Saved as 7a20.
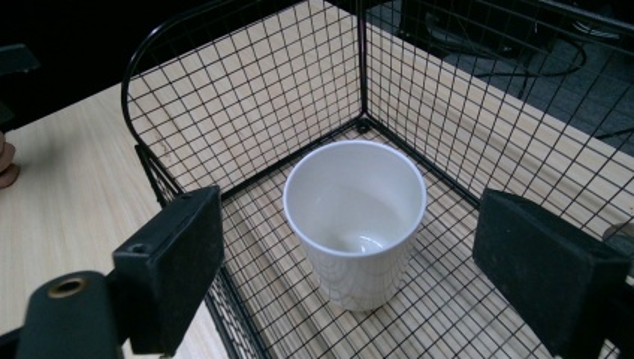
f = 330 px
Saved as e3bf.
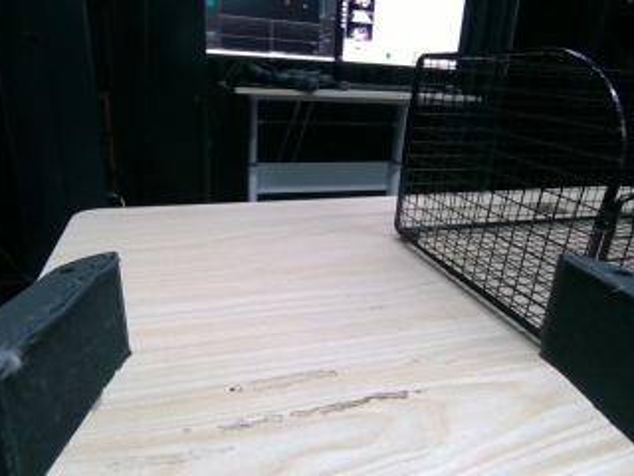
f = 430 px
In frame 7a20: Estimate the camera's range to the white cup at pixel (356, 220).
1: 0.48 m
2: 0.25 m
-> 2: 0.25 m
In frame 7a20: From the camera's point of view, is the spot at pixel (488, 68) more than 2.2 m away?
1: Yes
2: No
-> 2: No
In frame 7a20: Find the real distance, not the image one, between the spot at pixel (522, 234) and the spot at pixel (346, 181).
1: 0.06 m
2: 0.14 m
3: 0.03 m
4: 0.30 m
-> 2: 0.14 m
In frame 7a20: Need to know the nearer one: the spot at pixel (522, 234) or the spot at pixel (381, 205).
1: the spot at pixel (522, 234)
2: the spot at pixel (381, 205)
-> 1: the spot at pixel (522, 234)
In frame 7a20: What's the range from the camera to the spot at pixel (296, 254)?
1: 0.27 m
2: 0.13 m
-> 1: 0.27 m
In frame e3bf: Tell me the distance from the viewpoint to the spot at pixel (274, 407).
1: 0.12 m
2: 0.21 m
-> 2: 0.21 m
